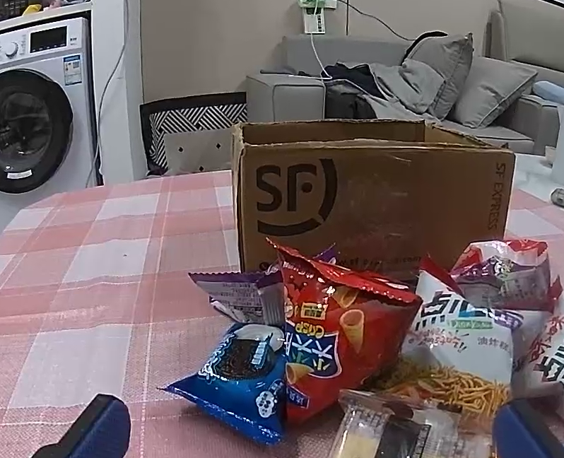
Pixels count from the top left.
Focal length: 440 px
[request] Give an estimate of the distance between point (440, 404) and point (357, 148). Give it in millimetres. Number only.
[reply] 173
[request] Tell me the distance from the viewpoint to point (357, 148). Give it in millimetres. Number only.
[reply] 279
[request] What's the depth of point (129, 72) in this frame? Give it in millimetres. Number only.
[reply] 1691
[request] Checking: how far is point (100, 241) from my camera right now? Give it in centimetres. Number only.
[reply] 42.8
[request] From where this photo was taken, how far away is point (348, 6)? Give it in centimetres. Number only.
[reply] 212.3
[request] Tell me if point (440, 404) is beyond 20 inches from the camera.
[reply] Nope
